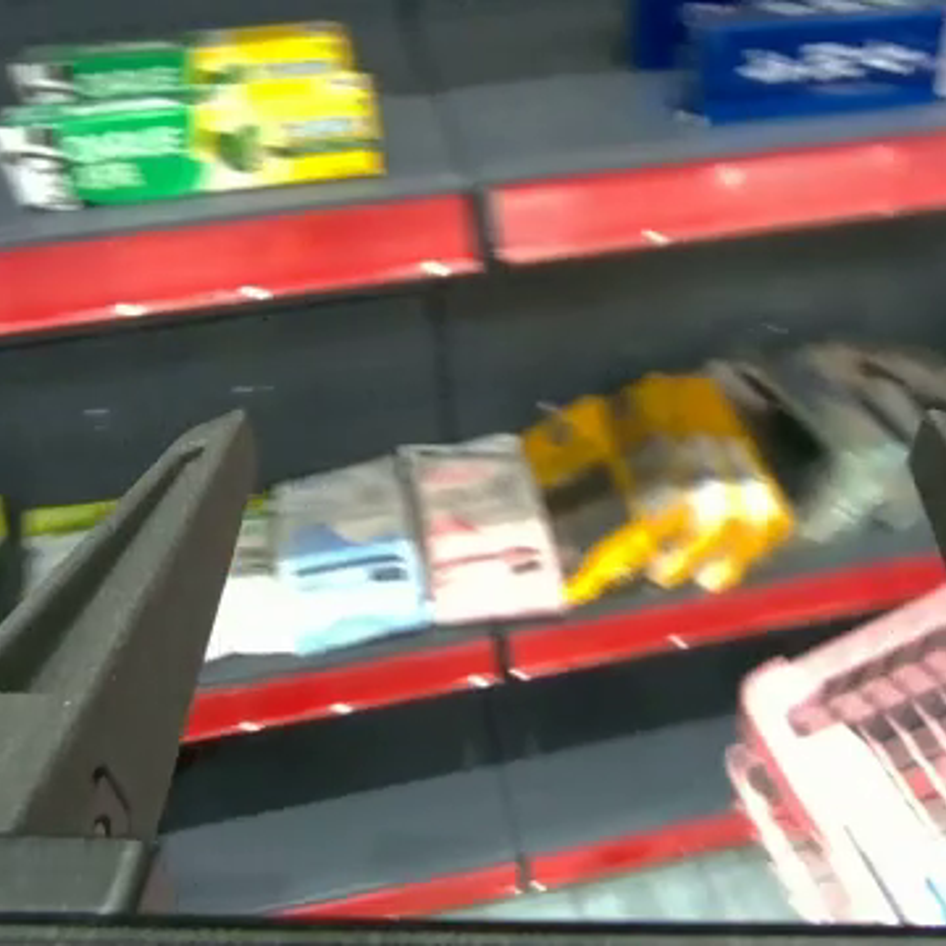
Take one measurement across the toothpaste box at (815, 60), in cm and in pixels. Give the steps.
Real size ≈ 15.9 cm
Edges: (684, 60), (939, 60)
Apparent size = 939 − 684 = 255 px
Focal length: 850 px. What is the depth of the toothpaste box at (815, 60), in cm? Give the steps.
Depth = focal length × real size / apparent size = 850 × 15.9 / 255 = 53.0 cm
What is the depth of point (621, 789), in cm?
109.1
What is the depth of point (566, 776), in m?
1.103
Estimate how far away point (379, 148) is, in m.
0.504
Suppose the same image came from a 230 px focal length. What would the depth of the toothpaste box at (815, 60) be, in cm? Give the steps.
Depth = focal length × real size / apparent size = 230 × 15.9 / 255 = 14.3 cm
